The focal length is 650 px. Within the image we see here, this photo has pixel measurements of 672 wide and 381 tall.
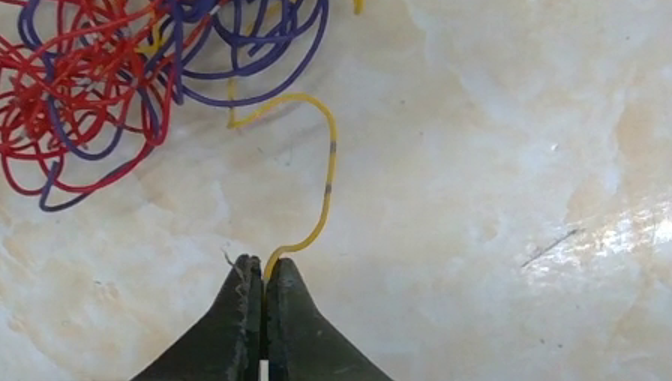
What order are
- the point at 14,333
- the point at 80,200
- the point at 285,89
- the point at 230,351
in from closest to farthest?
the point at 230,351, the point at 285,89, the point at 80,200, the point at 14,333

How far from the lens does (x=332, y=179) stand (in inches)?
8.59

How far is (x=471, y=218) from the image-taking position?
0.214 metres

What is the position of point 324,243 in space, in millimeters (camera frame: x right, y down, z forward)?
(-5, 18, 226)

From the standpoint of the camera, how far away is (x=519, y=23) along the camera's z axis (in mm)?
195

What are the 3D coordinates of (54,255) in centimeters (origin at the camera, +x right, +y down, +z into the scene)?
(-11.2, 2.6, 24.7)

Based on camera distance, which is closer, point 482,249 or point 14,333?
point 482,249

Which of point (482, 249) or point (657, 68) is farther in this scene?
point (482, 249)

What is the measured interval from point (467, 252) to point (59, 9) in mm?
161

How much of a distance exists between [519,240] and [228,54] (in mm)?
112

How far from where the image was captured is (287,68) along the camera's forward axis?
210 millimetres

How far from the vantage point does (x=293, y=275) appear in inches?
5.36

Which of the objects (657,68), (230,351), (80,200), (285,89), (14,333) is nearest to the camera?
(230,351)

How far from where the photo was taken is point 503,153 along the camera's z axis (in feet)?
0.677

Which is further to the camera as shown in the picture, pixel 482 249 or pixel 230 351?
pixel 482 249

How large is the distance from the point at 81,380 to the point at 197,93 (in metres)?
0.137

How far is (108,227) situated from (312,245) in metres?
0.079

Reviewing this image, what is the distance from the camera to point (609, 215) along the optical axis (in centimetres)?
20.6

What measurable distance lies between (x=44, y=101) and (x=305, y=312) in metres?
0.141

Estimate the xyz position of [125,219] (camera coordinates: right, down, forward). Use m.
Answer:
(-0.080, 0.011, 0.237)

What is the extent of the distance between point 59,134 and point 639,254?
0.187 m

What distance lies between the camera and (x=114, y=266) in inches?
9.60

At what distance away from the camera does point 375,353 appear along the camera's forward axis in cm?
23.5
